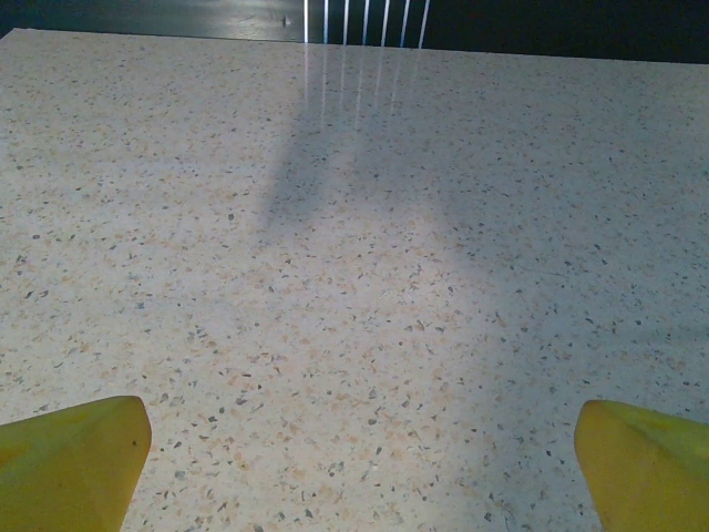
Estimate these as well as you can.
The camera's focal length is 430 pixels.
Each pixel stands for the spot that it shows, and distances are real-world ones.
[request] how far point (634, 437) from point (667, 20)
Round it. Answer in a sentence.
[reply] Measured point to point, point (634, 437) and point (667, 20) are 51 cm apart.
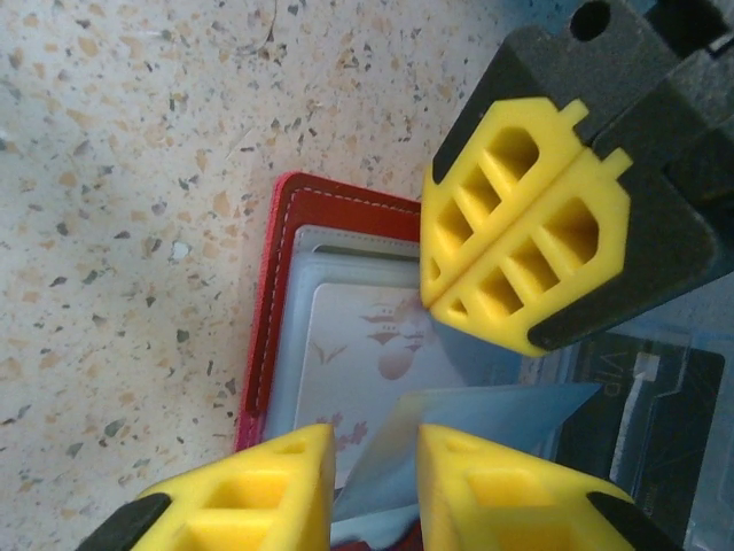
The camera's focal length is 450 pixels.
[request] how far point (201, 534) from point (457, 334)
Round it. Answer in a sentence.
[reply] Measured point to point, point (201, 534) and point (457, 334) are 9 cm apart.
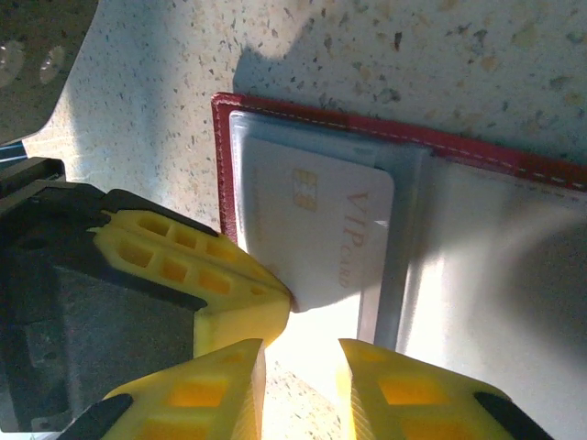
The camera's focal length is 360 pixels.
[request] how far point (166, 349) from point (529, 321)
Round it. Answer in a sentence.
[reply] Measured point to point, point (166, 349) and point (529, 321) are 9 cm apart.
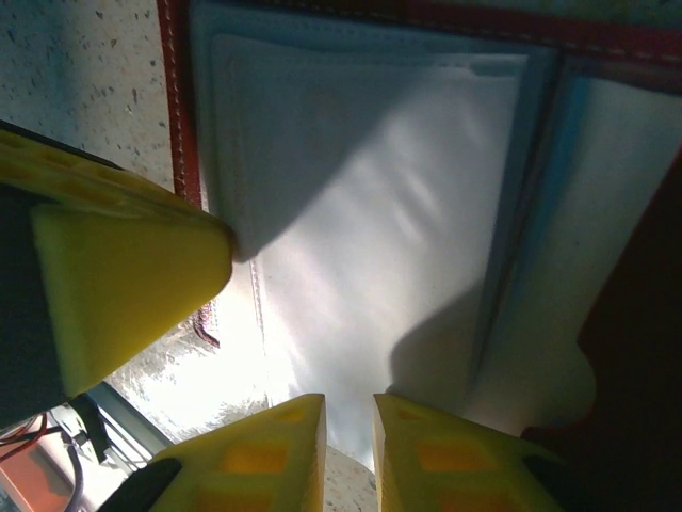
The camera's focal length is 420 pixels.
[request] how far point (421, 310) from point (582, 181)
Round it. Answer in a sentence.
[reply] Measured point to point, point (421, 310) and point (582, 181) are 4 cm apart.
